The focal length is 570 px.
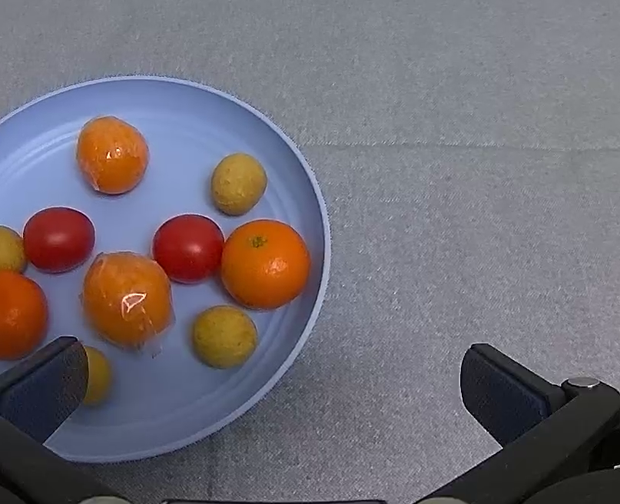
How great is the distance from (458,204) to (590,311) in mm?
89

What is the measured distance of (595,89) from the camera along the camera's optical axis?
1.131 ft

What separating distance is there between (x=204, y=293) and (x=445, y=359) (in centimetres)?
11.3

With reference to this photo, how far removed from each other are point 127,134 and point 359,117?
5.12 inches

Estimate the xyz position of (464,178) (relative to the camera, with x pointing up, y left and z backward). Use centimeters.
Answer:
(3.9, -8.4, -30.2)

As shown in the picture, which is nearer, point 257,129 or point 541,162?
point 257,129

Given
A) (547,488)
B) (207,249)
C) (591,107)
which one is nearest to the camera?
(547,488)

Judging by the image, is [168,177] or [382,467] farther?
[168,177]

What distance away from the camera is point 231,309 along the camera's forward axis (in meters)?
0.239

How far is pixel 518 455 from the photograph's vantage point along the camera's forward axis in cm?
7.1

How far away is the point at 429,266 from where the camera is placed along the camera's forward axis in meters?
0.274

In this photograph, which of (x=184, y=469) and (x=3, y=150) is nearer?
(x=184, y=469)

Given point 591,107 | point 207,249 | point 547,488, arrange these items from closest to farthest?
point 547,488, point 207,249, point 591,107

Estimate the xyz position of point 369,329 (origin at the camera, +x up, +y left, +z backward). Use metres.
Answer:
(-0.035, -0.027, -0.257)

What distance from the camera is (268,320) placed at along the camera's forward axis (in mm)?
250

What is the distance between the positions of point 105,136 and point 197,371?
0.399 ft

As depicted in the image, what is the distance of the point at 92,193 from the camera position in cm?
28.1

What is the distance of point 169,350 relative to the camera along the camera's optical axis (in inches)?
9.56

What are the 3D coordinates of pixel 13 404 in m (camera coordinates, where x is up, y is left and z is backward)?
(-0.029, 0.054, -0.093)

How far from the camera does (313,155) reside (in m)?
0.303

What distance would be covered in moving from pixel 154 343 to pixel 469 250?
15.7cm

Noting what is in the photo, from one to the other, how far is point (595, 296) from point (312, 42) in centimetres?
22.6

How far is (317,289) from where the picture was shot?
0.773 ft
